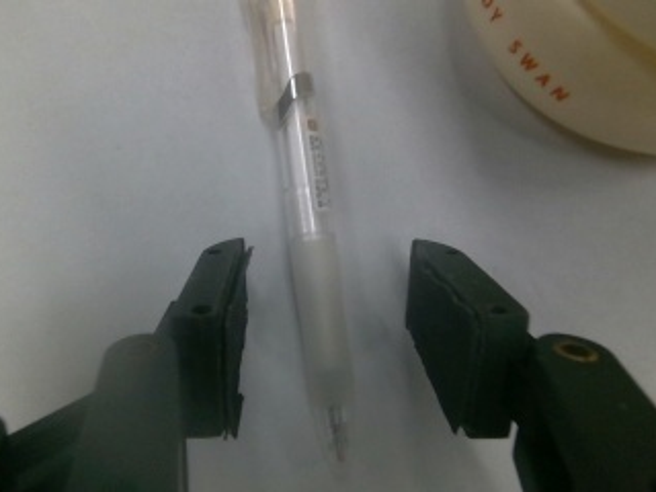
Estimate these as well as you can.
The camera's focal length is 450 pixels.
estimated depth of the pen near (312, 206)	0.118 m
the pen near (312, 206) / the surface at (390, 429) distance	0.060 m
spatial distance the surface at (482, 228) to the surface at (158, 99)	0.094 m
the surface at (158, 99) distance to camera	0.120 m
the surface at (376, 44) z distance from camera	0.125 m
closest between the surface at (482, 228) and the surface at (226, 415)	The surface at (226, 415)
the surface at (390, 429) depth estimate	0.113 m
